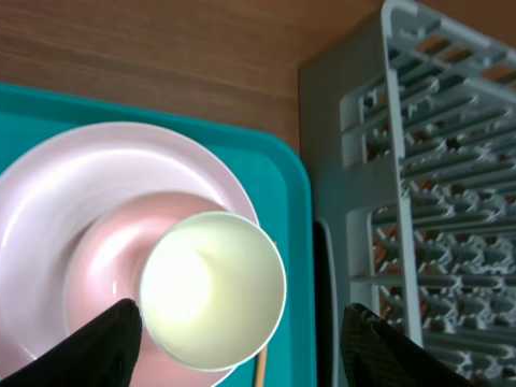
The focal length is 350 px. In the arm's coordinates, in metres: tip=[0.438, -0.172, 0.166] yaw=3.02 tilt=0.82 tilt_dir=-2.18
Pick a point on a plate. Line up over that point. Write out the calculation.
Plate: pixel (109, 162)
Spot straight below the gripper: (134, 295)
Gap right in the picture ≈ -0.025 m
Gap up in the picture ≈ 0.090 m
Picture right, in the arm's axes = (cos(yaw), sin(yaw)) = (cos(3.02), sin(3.02)) = (-0.993, 0.121)
Picture up, in the arm's axes = (-sin(yaw), cos(yaw)) = (-0.121, -0.993)
Move = gap right · picture right + gap up · picture up = -0.025 · (-0.993, 0.121) + 0.090 · (-0.121, -0.993) = (0.014, -0.092) m
Target = tip + move = (0.438, -0.172) + (0.014, -0.092) = (0.452, -0.264) m
Distance to move = √(0.014² + (-0.092)²) = 0.093 m
Lined up to begin with (within 0.02 m)? 0.093 ≥ 0.02, so no
